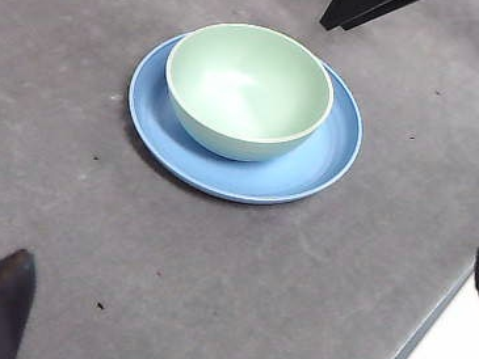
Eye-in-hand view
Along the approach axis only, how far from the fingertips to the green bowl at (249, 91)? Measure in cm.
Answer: 41.7 cm
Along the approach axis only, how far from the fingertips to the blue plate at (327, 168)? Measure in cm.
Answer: 34.3 cm
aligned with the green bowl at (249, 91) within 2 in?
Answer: no
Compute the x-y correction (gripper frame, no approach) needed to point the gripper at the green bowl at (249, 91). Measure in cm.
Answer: 0.9 cm to the left, 9.5 cm down
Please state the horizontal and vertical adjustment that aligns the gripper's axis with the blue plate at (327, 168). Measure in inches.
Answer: 2.2 in to the right, 5.5 in down
